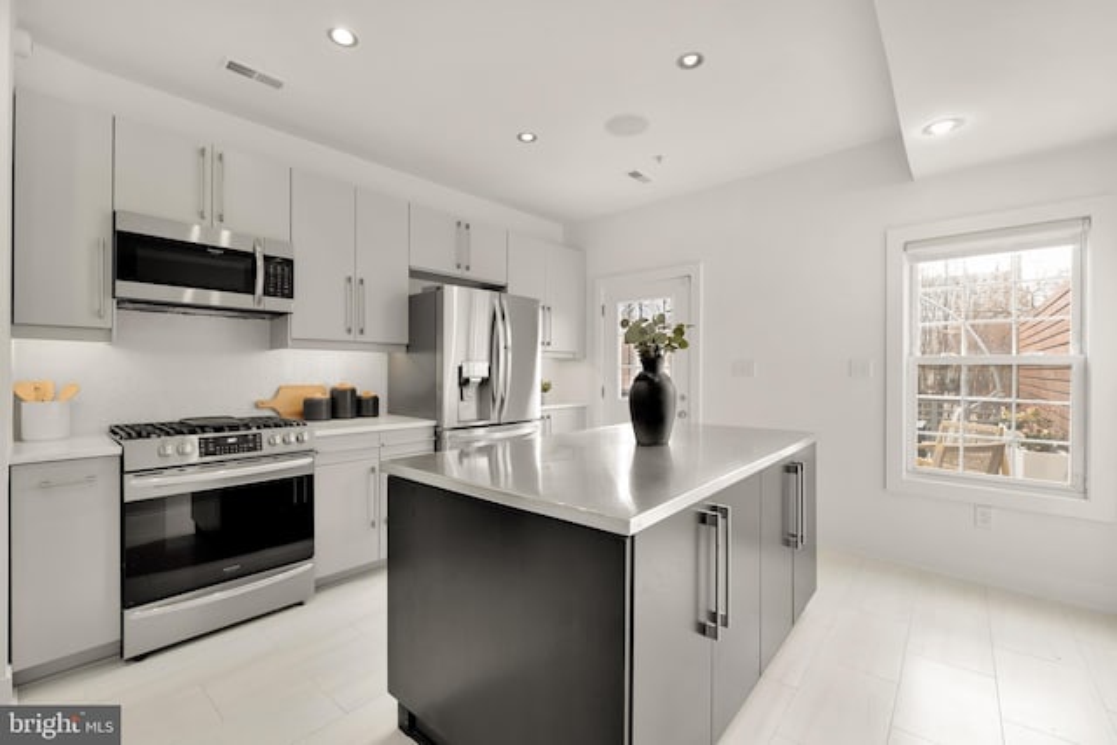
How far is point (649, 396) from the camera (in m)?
2.047
